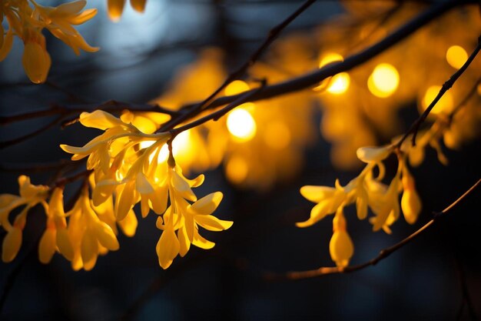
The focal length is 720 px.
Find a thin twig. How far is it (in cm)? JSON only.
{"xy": [217, 113], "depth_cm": 27.3}
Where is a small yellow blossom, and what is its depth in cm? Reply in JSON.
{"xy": [55, 231], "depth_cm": 29.8}
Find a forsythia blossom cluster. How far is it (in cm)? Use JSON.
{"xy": [366, 199], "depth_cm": 31.1}
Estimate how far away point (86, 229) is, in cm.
29.6
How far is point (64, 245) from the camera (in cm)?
29.4
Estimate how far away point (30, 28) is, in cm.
28.6
